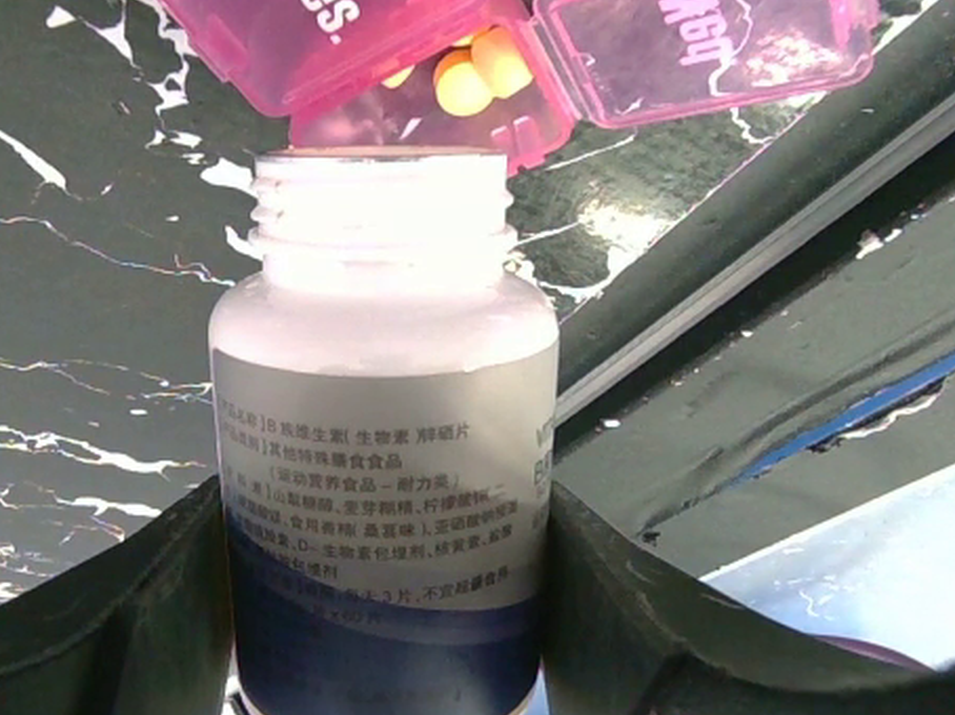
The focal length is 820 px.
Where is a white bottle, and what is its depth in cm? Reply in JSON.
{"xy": [385, 362], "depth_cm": 9.7}
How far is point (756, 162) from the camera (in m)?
0.183
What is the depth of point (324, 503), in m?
0.104
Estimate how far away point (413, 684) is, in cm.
11.2
